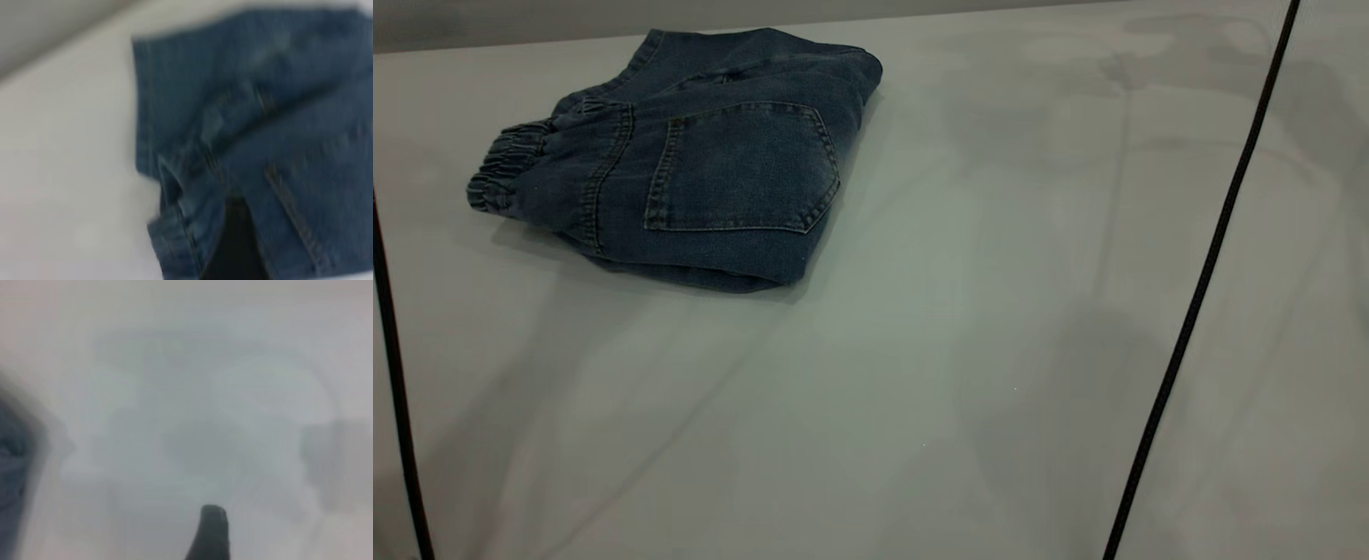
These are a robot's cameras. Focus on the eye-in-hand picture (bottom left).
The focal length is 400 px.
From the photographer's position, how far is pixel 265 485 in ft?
0.888

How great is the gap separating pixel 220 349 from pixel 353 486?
0.126 m

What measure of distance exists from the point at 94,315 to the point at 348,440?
21.3 cm

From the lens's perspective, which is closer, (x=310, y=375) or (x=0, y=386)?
(x=310, y=375)

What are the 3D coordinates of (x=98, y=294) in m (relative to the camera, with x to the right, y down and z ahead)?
(-0.071, -0.101, 0.323)

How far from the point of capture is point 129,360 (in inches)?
12.28

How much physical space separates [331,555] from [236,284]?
0.192 metres

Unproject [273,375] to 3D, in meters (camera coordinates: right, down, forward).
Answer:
(0.059, -0.030, 0.272)

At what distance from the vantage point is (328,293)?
26.1 centimetres

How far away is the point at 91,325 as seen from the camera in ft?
1.067

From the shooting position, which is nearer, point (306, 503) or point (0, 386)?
point (306, 503)

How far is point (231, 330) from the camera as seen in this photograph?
283 millimetres

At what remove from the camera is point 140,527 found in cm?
30.6

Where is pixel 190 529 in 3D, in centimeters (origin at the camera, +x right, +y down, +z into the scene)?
(0.3, 8.0, 29.0)

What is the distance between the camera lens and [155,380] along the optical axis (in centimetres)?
30.3

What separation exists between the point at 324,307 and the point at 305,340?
2.3 centimetres

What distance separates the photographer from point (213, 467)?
0.932 ft

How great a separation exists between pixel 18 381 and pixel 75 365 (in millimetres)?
60

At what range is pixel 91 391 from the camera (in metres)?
0.324

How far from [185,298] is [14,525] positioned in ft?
0.779
